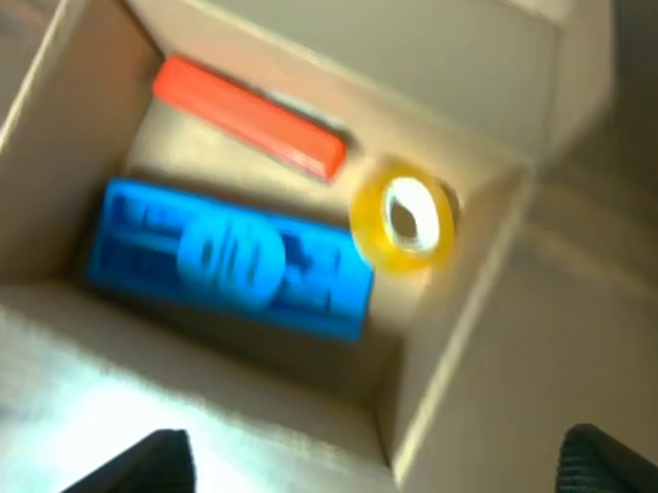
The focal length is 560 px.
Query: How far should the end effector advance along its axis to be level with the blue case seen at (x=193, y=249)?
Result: About 7.3 in
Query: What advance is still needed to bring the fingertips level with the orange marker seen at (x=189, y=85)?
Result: About 8.6 in
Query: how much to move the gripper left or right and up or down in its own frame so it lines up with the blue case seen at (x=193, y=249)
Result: Left 3.6 in, then down 1.6 in
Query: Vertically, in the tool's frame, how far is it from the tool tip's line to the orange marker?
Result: Up 1.4 in
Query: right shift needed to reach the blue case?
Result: No
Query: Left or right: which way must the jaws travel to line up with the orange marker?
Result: Left
